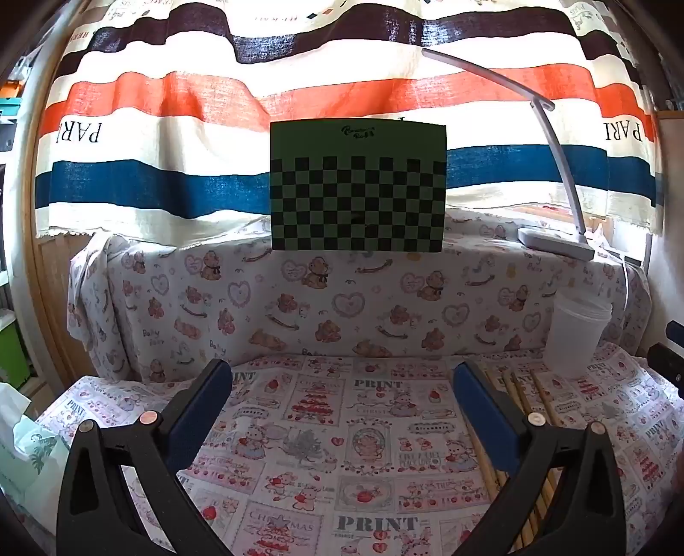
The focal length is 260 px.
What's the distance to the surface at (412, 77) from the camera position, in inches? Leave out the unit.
13
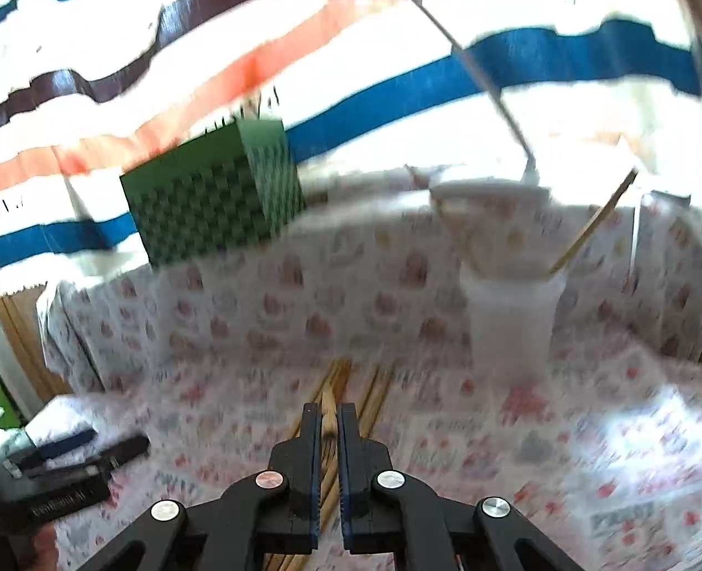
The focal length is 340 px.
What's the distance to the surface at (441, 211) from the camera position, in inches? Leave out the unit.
12
